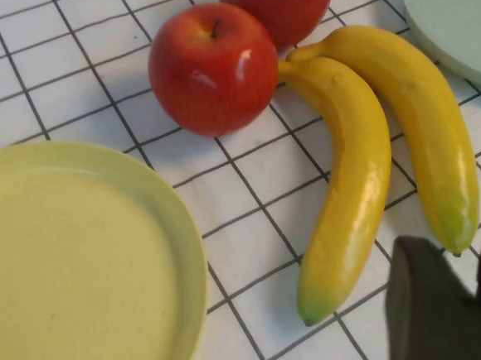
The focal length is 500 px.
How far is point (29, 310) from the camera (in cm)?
27.4
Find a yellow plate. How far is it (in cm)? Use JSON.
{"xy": [104, 264], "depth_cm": 28.9}
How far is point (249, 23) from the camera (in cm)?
29.6
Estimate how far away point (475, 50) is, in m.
0.376
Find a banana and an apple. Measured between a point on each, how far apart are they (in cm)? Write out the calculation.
Banana: at (337, 252), depth ≈ 26.0 cm
Apple: at (212, 64), depth ≈ 28.0 cm
Difference across the image ≈ 12.2 cm
Depth difference = 28.0 - 26.0 = 2.0 cm
Distance = √(difference across the image² + depth difference²) = √(12.2² + 2.0²) = 12.4 cm
